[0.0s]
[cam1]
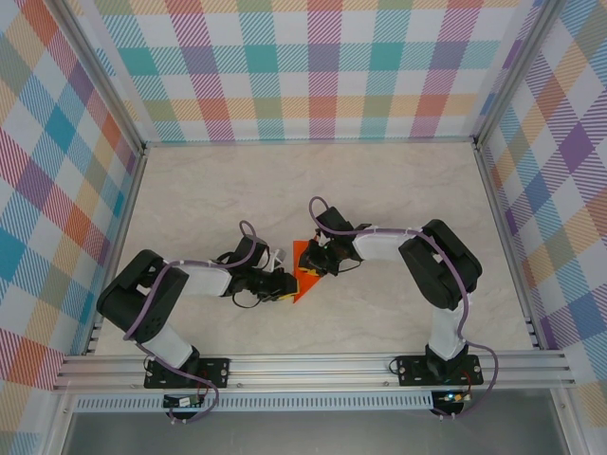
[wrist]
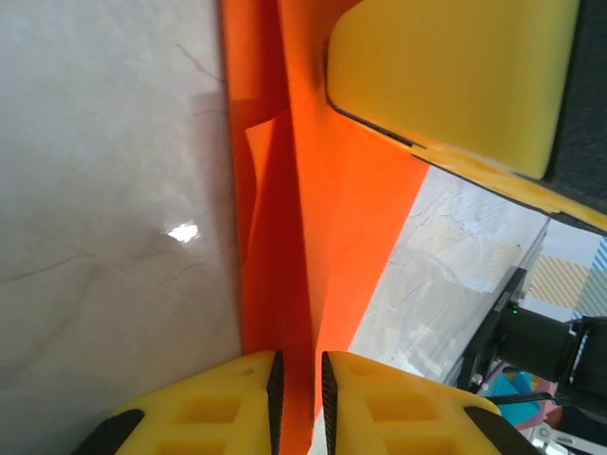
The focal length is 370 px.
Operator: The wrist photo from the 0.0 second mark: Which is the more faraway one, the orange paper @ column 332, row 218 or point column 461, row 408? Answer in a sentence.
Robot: Of the orange paper @ column 332, row 218 and point column 461, row 408, the more distant from the viewpoint is the orange paper @ column 332, row 218.
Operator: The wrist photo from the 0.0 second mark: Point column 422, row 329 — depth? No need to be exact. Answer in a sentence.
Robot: The camera is separated from point column 422, row 329 by 20 centimeters.
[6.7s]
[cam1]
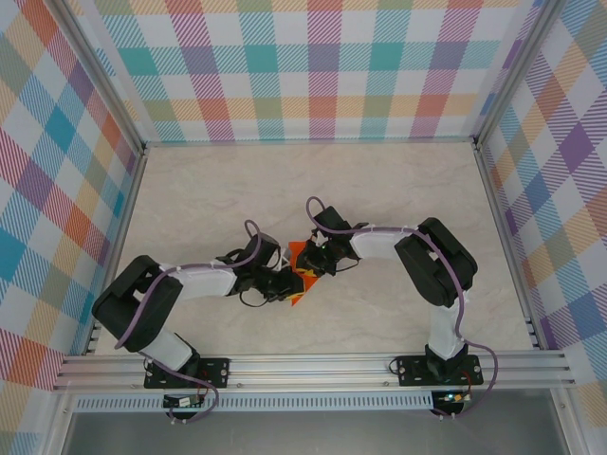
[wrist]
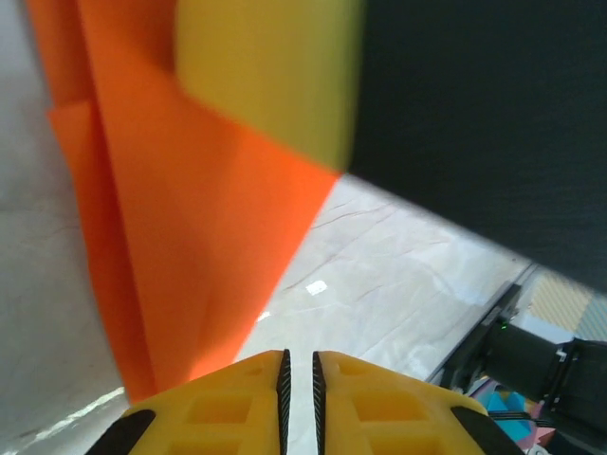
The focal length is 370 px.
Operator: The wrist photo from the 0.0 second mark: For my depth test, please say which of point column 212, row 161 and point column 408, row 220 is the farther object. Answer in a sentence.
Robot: Between point column 212, row 161 and point column 408, row 220, the greater distance from the camera belongs to point column 408, row 220.
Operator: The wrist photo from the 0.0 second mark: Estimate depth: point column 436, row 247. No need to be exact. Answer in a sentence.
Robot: Looking through the camera, point column 436, row 247 is about 18 centimeters away.
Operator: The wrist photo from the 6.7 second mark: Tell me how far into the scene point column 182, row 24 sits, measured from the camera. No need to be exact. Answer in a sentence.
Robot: The distance from the camera to point column 182, row 24 is 6 centimeters.
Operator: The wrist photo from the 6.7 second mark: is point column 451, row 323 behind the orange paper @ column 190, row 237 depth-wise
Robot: Yes
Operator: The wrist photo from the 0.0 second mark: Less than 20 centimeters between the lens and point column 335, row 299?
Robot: Yes
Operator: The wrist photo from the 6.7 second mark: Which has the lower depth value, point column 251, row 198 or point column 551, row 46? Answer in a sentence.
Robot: Checking point column 251, row 198 against point column 551, row 46, the one with less depth is point column 551, row 46.
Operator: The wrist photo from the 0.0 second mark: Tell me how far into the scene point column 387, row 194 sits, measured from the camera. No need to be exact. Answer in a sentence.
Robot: Seen from the camera, point column 387, row 194 lies at a depth of 12 centimeters.
